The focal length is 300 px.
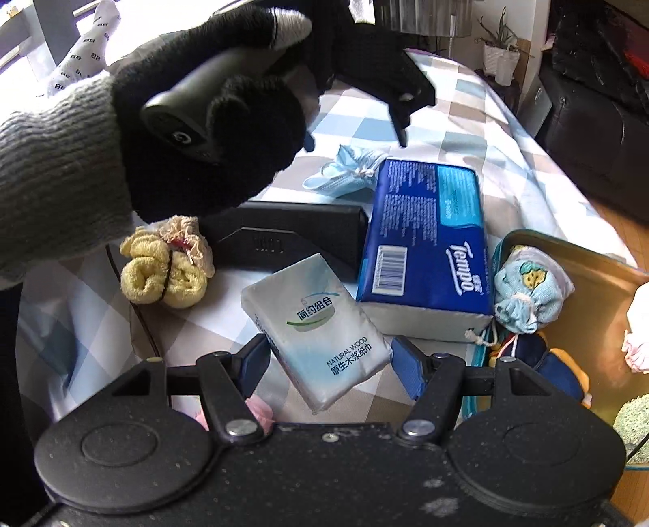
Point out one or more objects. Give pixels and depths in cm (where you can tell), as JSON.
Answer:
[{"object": "small white tissue packet", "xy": [316, 328], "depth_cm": 13.0}, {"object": "rolled yellow towel", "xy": [162, 276], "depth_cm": 24.3}, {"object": "black box", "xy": [284, 239], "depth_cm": 26.4}, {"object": "small drawstring pouch", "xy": [527, 292], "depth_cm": 17.8}, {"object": "tray", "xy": [600, 292]}, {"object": "large blue Tempo tissue pack", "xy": [426, 239], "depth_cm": 21.5}]

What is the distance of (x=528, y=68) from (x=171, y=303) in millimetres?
1308

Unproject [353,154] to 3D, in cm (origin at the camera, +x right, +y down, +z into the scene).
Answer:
(2.1, -10.6, 27.1)

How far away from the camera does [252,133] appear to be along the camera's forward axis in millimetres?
112

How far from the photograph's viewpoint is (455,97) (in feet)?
1.480

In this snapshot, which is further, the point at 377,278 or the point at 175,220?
the point at 175,220

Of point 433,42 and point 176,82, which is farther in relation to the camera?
point 433,42

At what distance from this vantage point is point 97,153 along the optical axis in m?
0.084

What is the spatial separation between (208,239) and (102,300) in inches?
6.15

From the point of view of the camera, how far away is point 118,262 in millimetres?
287

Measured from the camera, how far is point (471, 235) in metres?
0.213

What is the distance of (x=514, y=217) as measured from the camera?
29.9 centimetres

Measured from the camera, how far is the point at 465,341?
0.737 feet

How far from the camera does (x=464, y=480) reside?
0.039 m

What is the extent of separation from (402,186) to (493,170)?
177 millimetres

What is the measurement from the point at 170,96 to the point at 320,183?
8.08 inches

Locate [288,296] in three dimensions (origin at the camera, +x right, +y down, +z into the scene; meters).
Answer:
(-0.019, 0.013, 0.135)

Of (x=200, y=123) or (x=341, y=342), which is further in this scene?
(x=341, y=342)
